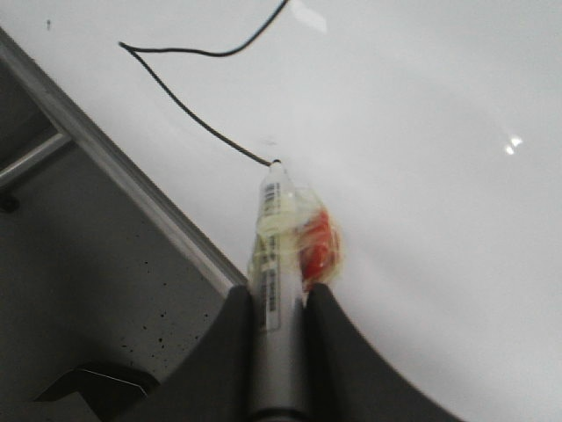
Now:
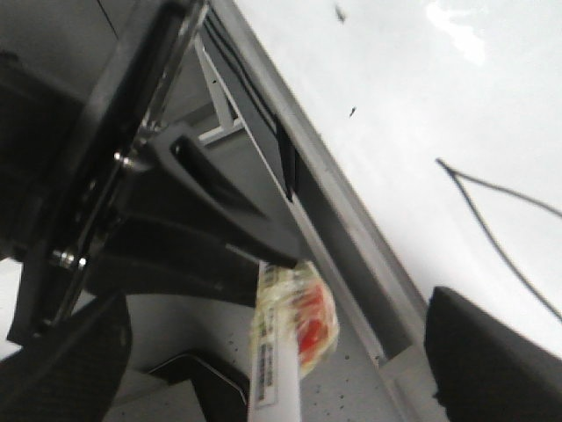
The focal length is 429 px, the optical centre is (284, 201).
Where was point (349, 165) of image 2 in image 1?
[63, 79]
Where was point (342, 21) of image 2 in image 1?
out of view
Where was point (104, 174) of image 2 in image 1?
out of view
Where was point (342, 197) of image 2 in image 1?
[65, 113]
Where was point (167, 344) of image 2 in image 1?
[54, 369]
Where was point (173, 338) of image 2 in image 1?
[59, 360]
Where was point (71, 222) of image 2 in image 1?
moved
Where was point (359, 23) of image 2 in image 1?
out of view
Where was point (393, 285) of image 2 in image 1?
[123, 179]
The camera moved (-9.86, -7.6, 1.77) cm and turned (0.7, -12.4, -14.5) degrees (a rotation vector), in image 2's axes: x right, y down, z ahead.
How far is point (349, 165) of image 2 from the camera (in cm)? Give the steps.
Match in image 1: (63, 79)
Lens distortion: small
Without the rotation = (63, 79) rotated by (-0.7, 12.4, 14.5) degrees = (203, 57)
Parallax in x = 203 - 349 = -146 px
Pixels from centre = 203 - 284 = -81 px
Depth = (focal length × move right - pixels from centre × move ahead) / parallax = (429 × (-9.86) - (-81) × 1.77) / (-146) = (-4229.94 - (-143.37)) / (-146) = -4086.57 / (-146) = 28.0 cm
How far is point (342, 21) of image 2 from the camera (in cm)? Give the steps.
Match in image 1: out of view, so can't triangulate
Depth by eye ≈ 28.2 cm
